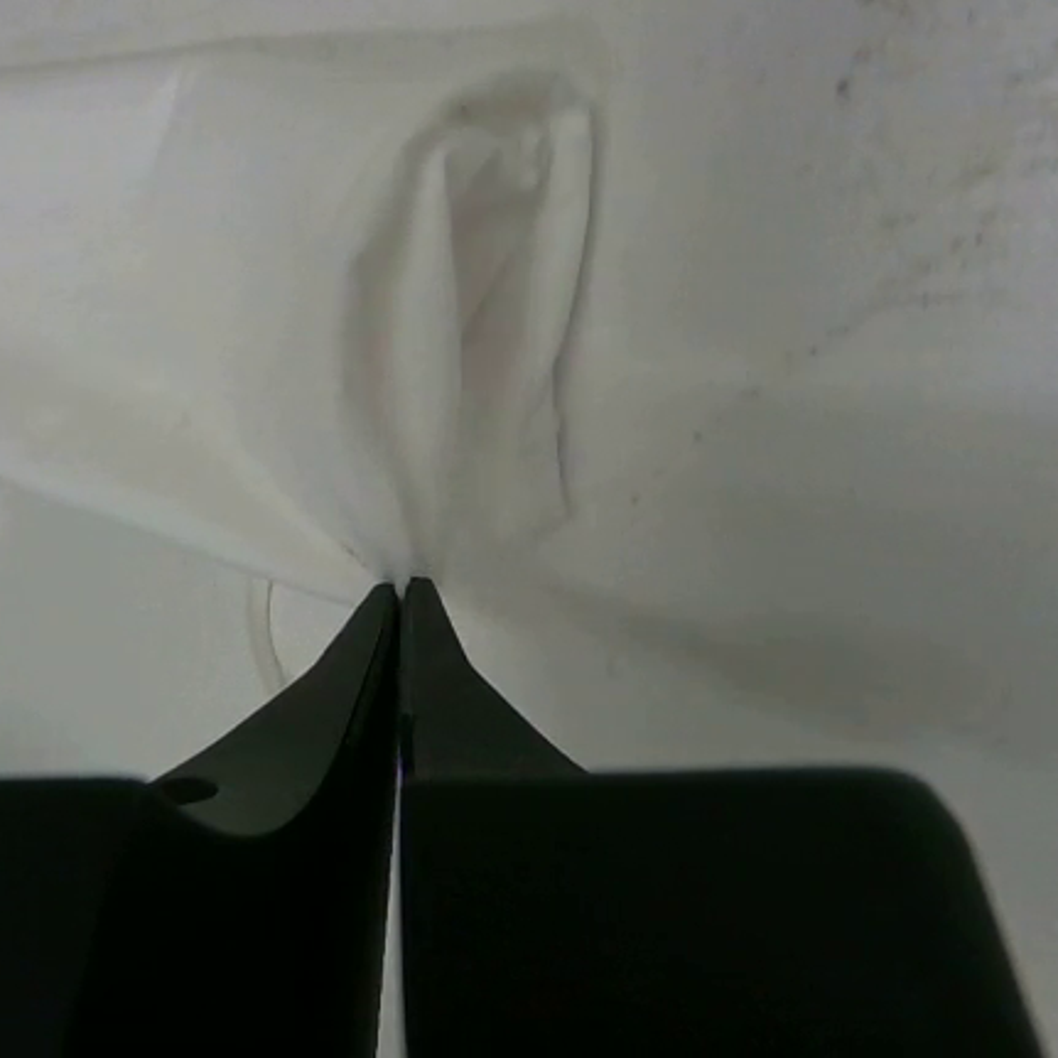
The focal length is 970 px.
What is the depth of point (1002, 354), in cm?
14.0
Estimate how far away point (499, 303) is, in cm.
18.6
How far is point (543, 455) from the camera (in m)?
0.187
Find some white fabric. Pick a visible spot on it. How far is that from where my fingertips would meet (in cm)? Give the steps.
Where the fingertips would meet: at (403, 603), depth ≈ 14.9 cm
White fabric: at (239, 298), depth ≈ 22.5 cm
Ahead = object depth - fingertip depth = 22.5 - 14.9 = 7.6 cm
Right of the fingertips ≈ -4.1 cm
Down from the fingertips ≈ -6.1 cm
Total distance = √(ahead² + right² + down²) = √(7.6² + (-4.1)² + (-6.1)²) = 10.6 cm
